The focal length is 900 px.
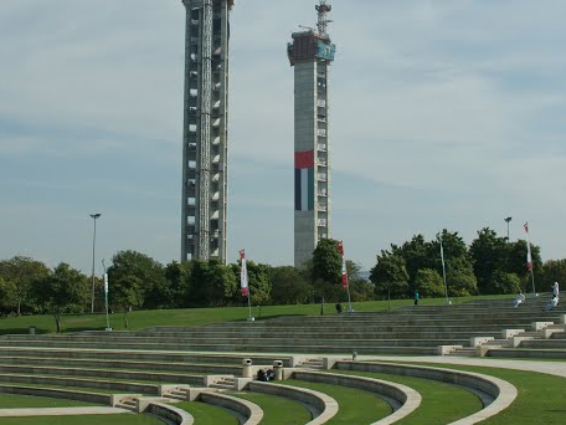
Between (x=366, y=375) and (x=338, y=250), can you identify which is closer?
(x=366, y=375)

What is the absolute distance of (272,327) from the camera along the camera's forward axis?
1811 inches

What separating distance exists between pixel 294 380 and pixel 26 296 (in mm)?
45366

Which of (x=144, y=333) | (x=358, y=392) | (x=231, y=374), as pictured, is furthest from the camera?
(x=144, y=333)

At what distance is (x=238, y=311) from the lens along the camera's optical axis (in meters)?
66.8

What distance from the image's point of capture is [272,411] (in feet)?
75.0

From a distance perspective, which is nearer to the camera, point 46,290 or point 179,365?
point 179,365

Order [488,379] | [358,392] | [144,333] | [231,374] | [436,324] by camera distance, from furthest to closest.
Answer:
1. [144,333]
2. [436,324]
3. [231,374]
4. [358,392]
5. [488,379]

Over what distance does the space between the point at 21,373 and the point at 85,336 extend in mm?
16769

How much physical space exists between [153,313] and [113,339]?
21.7m

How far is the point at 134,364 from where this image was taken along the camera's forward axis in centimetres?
3447

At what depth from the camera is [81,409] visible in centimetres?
2750

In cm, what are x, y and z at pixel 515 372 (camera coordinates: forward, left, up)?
(2309, -588, -402)

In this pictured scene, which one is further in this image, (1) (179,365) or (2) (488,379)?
(1) (179,365)

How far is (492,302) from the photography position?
56.5 meters

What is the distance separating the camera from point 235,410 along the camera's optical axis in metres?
25.0

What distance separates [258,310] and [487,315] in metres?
26.6

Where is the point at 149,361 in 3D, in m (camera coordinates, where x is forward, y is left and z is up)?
(34.87, 5.06, -5.61)

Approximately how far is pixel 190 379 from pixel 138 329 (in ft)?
87.2

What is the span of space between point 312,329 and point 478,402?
989 inches

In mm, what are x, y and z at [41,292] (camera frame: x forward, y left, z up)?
(65773, 17358, -5725)

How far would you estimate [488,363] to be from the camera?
27.5 meters

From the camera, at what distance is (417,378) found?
82.0 feet
